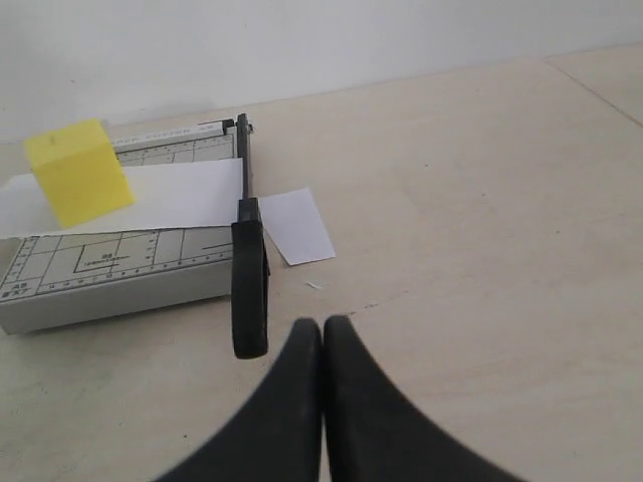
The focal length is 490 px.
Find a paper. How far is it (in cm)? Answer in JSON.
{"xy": [293, 223], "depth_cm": 43.8}
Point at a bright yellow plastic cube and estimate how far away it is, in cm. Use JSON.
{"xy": [76, 170], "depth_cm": 39.3}
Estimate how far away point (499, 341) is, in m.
0.312
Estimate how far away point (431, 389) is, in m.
0.292
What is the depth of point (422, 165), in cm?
48.7
